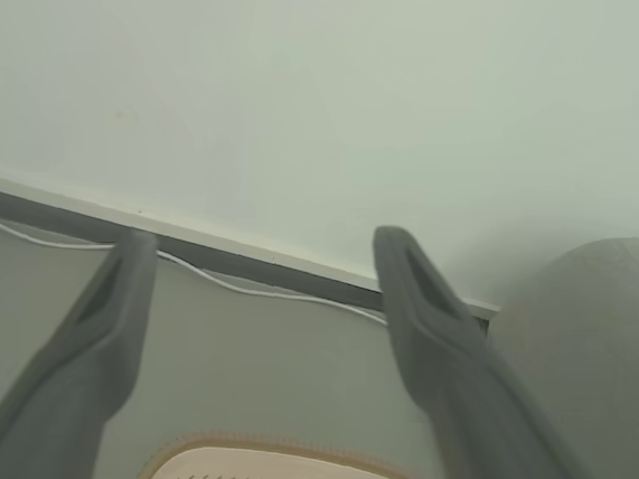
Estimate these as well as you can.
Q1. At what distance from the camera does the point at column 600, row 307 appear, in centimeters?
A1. 63

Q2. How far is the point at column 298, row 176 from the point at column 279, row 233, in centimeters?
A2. 10

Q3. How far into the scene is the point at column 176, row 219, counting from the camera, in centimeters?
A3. 77

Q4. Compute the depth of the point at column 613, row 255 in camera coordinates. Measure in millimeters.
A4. 661

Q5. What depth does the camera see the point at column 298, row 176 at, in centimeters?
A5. 73

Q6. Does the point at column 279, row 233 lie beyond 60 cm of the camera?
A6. Yep.

